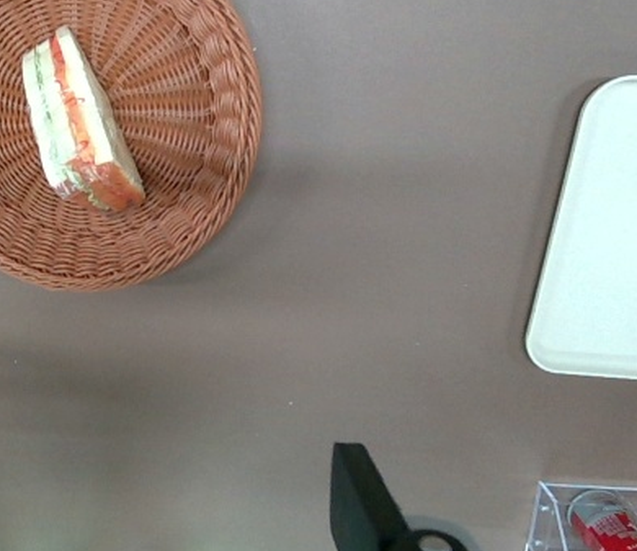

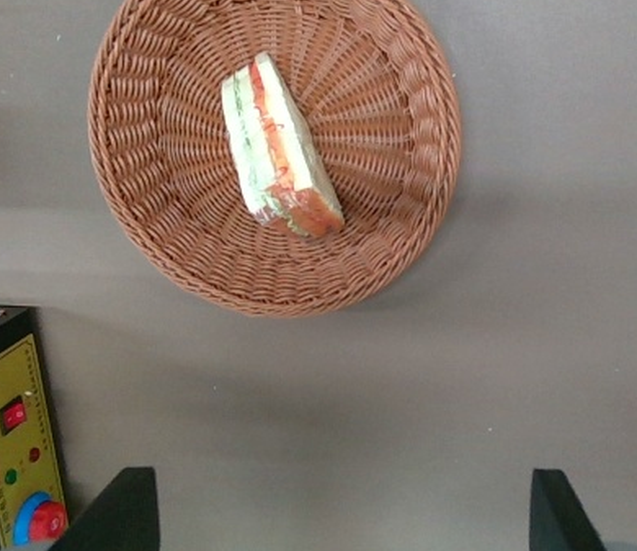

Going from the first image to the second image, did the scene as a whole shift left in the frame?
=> no
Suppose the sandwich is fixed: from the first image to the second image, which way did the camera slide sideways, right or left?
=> left
